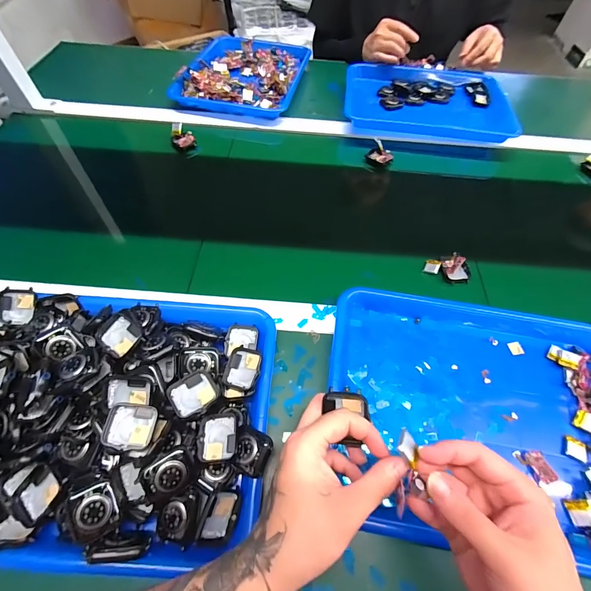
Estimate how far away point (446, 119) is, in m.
0.67
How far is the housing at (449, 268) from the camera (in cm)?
45.7
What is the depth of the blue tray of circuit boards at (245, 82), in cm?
71.8
